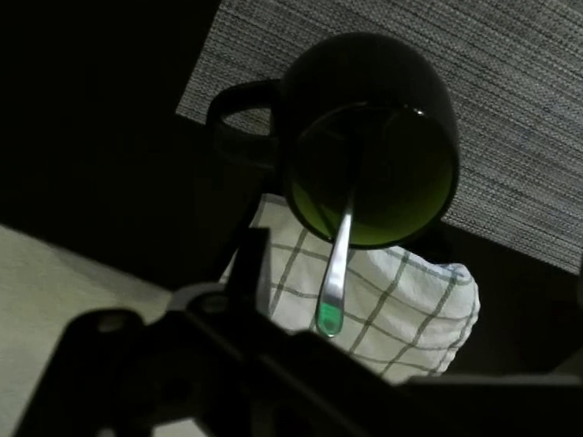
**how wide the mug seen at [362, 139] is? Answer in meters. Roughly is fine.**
That'd be about 0.10 m.

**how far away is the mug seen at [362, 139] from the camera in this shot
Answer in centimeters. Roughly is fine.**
Its depth is about 28 cm.

